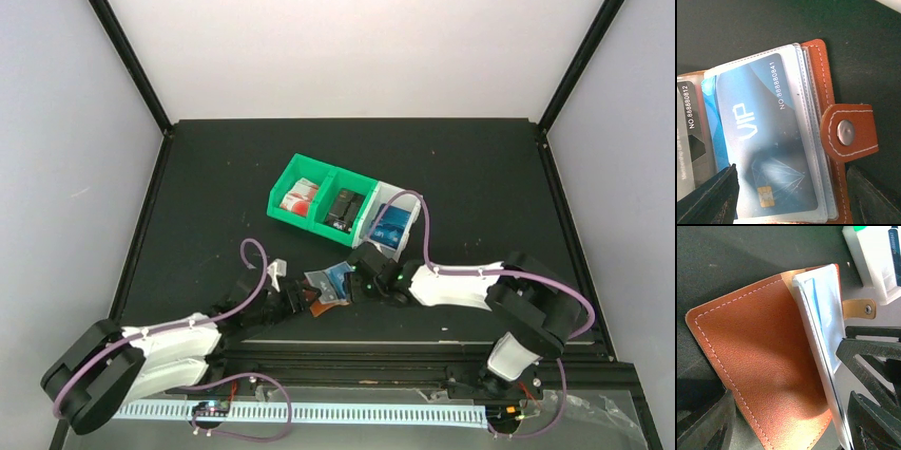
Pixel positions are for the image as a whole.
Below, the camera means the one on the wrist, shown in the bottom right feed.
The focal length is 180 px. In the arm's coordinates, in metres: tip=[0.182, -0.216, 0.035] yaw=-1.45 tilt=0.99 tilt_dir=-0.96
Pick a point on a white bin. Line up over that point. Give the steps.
White bin: pixel (869, 263)
Going straight down, the gripper lands at: (764, 394)
Offset right in the image ≈ 0.131 m
Offset up in the image ≈ 0.109 m
Image right, in the arm's axes = (cos(yaw), sin(yaw)) = (cos(-1.45), sin(-1.45)) = (0.121, -0.993)
Image up, in the arm's axes = (-sin(yaw), cos(yaw)) = (0.993, 0.121)
Move = offset right * image right + offset up * image up = 0.131 * (0.121, -0.993) + 0.109 * (0.993, 0.121) = (0.124, -0.117) m
Target = tip + move = (0.182, -0.216) + (0.124, -0.117) = (0.306, -0.333) m
Length of the move = sqrt(0.124^2 + (-0.117)^2) = 0.170 m
Lined up already (within 0.02 m)? 0.170 >= 0.02, so no
